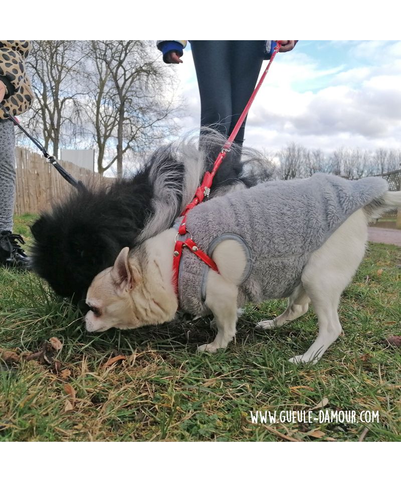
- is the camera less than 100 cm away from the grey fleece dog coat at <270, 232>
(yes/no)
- yes
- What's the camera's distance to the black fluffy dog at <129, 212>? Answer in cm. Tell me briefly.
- 74.1 cm from the camera.
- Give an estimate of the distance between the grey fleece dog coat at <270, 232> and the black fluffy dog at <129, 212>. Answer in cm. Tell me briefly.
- Around 19.8 cm.
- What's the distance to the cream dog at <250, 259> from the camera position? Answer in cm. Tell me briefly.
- Looks like 72.7 cm.
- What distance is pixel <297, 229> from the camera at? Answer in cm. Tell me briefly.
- About 73.0 cm from the camera.
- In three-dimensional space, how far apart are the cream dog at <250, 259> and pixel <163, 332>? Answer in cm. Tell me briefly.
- Just about 17.9 cm.
